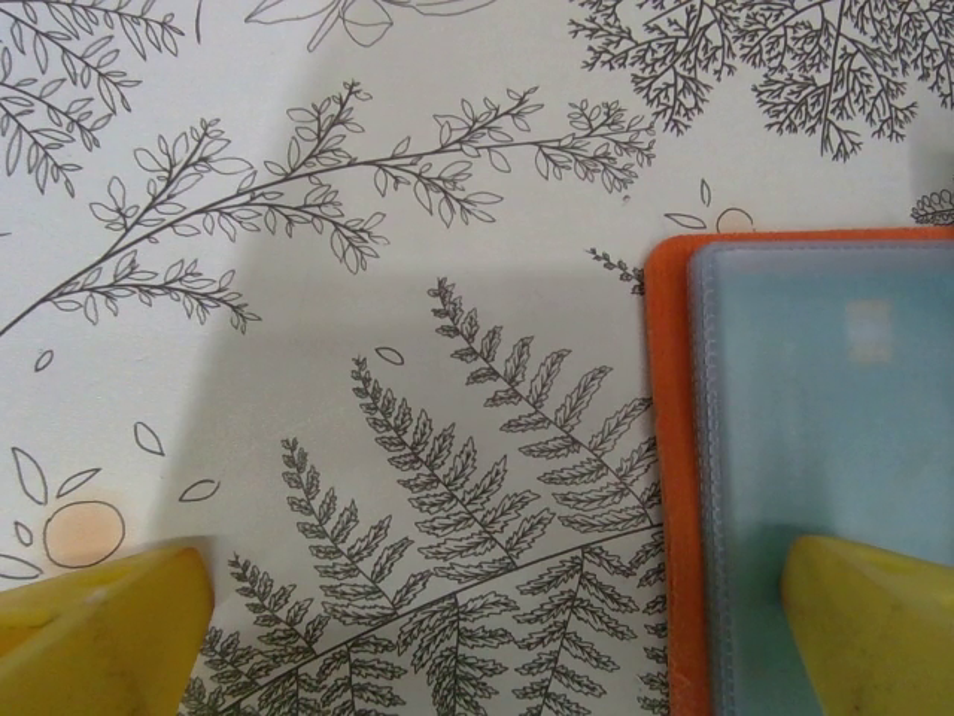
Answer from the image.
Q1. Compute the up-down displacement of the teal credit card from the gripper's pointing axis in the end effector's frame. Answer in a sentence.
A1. The TCP, moving up or down in the tool frame to center on the teal credit card, needs to go 0.033 m up.

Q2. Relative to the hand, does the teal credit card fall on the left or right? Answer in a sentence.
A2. For alignment with the teal credit card, the direction of travel is right.

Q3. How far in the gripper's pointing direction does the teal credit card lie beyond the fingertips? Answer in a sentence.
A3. The fingertips would draw level with the teal credit card after a forward move of 0.018 m.

